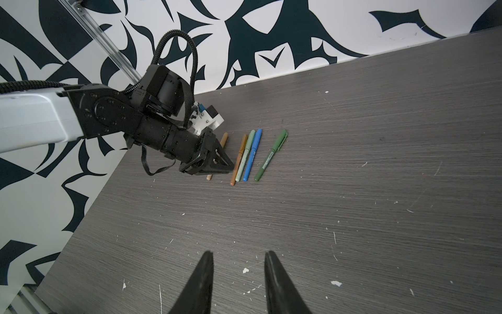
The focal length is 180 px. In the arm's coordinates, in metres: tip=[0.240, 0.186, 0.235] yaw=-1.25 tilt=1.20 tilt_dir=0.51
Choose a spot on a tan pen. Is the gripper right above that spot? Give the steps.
Tan pen: at (244, 138)
Going straight down, the gripper lands at: (304, 292)
Error right in the picture ≈ -0.077 m
Error up in the picture ≈ 0.309 m
Picture right, in the arm's axes = (cos(yaw), sin(yaw)) = (cos(-1.25), sin(-1.25)) = (0.315, -0.949)
Picture up, in the arm's axes = (-sin(yaw), cos(yaw)) = (0.949, 0.315)
Move = error right · picture right + error up · picture up = -0.077 · (0.315, -0.949) + 0.309 · (0.949, 0.315) = (0.269, 0.170) m
New position = tip + move = (0.240, 0.186) + (0.269, 0.170) = (0.509, 0.356) m
Length of the move = √(0.269² + 0.170²) = 0.318 m
Lined up (within 0.02 m)? 0.318 ≥ 0.02, so no
